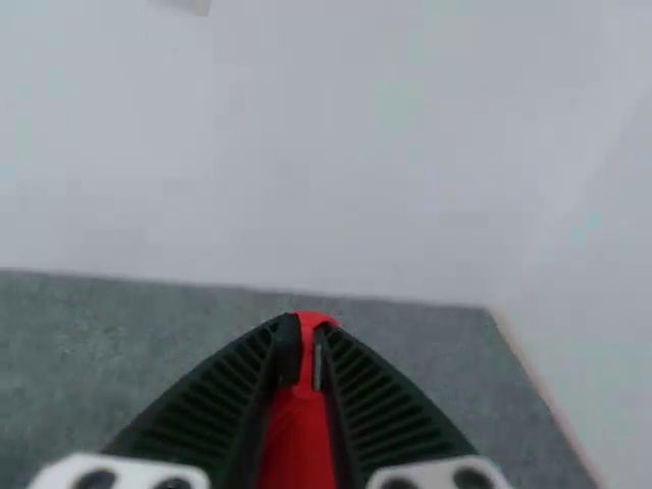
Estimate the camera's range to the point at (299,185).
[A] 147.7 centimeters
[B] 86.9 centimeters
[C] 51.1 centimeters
C

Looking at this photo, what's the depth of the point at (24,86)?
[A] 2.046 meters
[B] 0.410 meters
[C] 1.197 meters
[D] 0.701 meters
B

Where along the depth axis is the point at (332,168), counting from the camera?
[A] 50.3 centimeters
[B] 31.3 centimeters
A

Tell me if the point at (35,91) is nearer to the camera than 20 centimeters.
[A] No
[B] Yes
A

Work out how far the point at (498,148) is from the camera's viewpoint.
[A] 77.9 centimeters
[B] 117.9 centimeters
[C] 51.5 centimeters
C

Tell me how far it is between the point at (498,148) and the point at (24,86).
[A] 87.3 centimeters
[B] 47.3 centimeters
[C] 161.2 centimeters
B

